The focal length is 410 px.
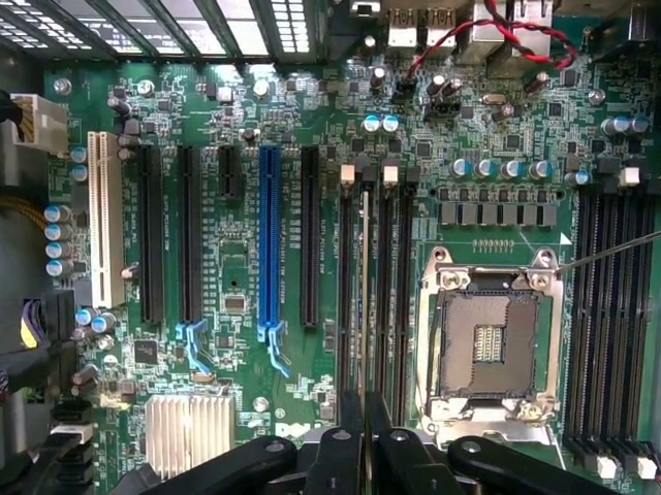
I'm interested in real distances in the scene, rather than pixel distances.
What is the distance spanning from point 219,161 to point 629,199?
20.8 cm

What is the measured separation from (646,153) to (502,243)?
87 mm

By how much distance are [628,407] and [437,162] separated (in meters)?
0.167

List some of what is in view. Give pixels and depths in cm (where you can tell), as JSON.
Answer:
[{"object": "ram", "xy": [364, 268]}, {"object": "heatsink", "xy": [188, 423], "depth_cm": 21.2}, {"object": "empty processor socket", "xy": [488, 341], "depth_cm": 21.6}]

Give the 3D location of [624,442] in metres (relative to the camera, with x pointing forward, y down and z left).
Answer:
(0.215, 0.102, -0.158)

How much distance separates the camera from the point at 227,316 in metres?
0.215

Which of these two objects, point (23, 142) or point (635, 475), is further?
point (635, 475)

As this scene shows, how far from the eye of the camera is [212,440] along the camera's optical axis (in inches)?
8.41

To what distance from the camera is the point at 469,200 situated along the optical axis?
210 millimetres

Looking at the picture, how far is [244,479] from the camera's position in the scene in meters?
0.081

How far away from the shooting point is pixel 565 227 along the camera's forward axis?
21.1 centimetres

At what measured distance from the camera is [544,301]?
0.704 feet

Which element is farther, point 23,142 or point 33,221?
point 33,221

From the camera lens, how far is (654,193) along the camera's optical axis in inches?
7.55

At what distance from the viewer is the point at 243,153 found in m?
0.208

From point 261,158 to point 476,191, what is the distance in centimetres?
11.1

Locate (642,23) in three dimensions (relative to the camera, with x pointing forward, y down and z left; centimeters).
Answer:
(17.9, -10.2, -13.9)
